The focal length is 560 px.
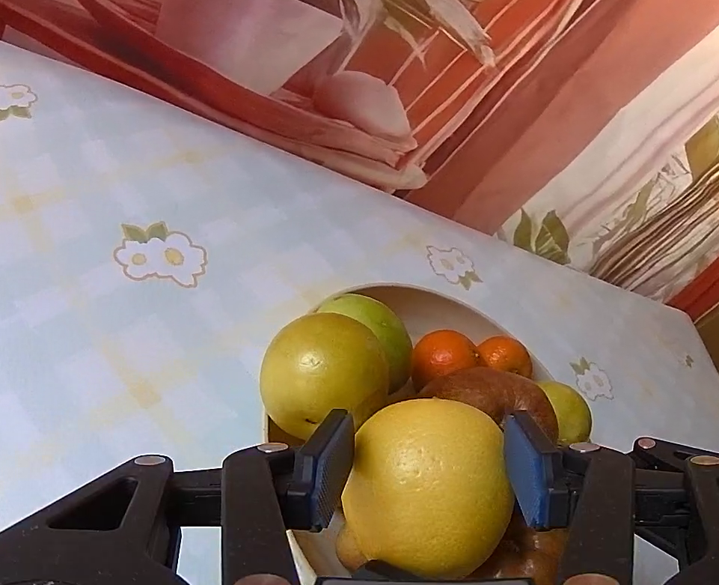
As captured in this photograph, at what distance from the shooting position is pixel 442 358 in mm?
265

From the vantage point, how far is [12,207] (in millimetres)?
219

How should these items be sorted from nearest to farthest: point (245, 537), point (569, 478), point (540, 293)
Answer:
point (245, 537) < point (569, 478) < point (540, 293)

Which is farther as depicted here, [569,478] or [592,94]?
[592,94]

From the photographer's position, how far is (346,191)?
36.8 cm

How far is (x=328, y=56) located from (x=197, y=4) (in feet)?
0.353

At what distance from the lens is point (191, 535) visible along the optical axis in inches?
7.21

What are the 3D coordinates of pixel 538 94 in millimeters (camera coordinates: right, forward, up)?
(149, 439, 169)

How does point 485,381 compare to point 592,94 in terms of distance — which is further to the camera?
point 592,94

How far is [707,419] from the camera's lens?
456mm

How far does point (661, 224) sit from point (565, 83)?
0.780 feet

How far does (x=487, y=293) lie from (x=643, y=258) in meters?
0.343

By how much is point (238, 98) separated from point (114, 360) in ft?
0.897

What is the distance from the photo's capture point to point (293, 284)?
0.946 feet

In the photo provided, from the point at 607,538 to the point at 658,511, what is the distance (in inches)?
1.05

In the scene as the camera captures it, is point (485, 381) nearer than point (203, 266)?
Yes

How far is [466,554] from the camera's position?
0.457 ft

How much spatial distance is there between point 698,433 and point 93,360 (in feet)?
1.565

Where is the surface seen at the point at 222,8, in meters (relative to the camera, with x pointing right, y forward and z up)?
(-0.104, 0.363, 0.204)

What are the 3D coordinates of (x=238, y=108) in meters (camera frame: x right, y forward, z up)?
(-0.098, 0.422, 0.144)

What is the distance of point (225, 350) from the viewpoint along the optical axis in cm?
24.1

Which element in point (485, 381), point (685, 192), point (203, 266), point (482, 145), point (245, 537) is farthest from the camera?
point (685, 192)

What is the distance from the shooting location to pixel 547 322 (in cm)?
40.2
